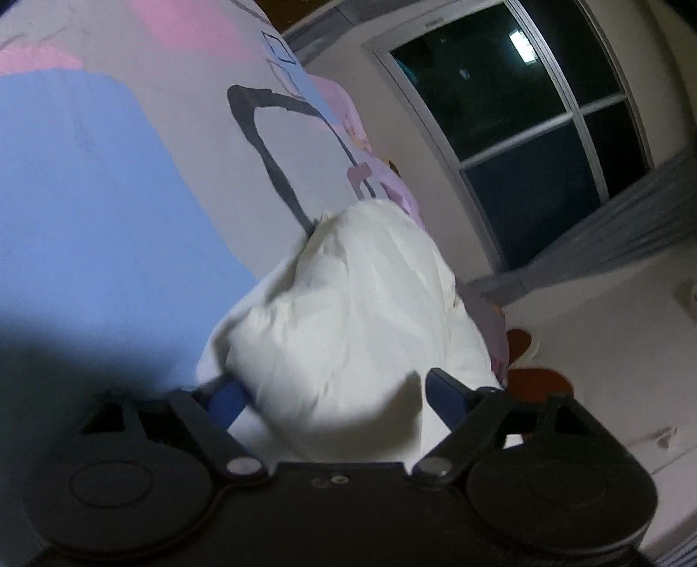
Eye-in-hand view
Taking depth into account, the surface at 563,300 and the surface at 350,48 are 2.0 metres apart.
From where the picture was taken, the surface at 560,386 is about 1.4 metres away.
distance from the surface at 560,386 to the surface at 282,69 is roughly 1.8 metres
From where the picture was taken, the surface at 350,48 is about 1.3 metres away.
